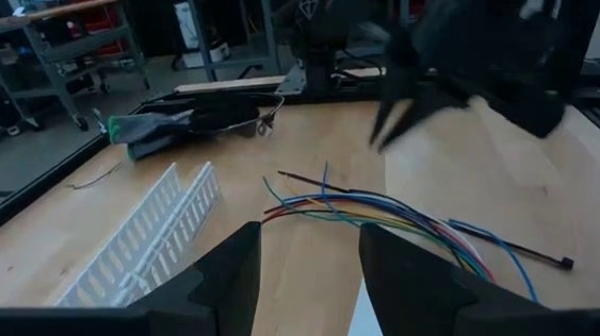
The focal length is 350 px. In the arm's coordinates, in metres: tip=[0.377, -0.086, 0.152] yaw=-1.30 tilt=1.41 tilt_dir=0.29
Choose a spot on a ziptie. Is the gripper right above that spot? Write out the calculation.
Ziptie: pixel (520, 249)
Spot straight below the gripper: below the picture
Gap right in the picture ≈ 0.170 m
Gap up in the picture ≈ 0.129 m
Picture right, in the arm's axes = (cos(yaw), sin(yaw)) = (cos(-1.30), sin(-1.30)) = (0.267, -0.964)
Picture up, in the arm's axes = (-sin(yaw), cos(yaw)) = (0.964, 0.267)
Move = gap right * picture right + gap up * picture up = 0.170 * (0.267, -0.964) + 0.129 * (0.964, 0.267) = (0.170, -0.129) m
New position = tip + move = (0.377, -0.086) + (0.170, -0.129) = (0.547, -0.215) m
Length of the move = sqrt(0.170^2 + (-0.129)^2) = 0.213 m
Lined up (within 0.02 m)? 0.213 >= 0.02, so no
